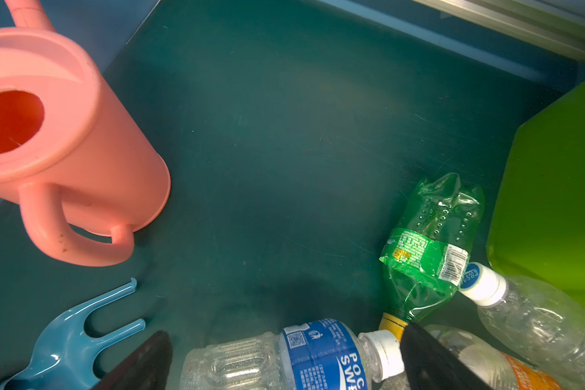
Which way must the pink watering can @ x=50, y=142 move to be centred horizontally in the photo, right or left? right
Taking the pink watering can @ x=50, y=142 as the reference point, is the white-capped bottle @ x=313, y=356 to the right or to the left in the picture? right
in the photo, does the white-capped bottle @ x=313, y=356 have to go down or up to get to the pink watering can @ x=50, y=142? up
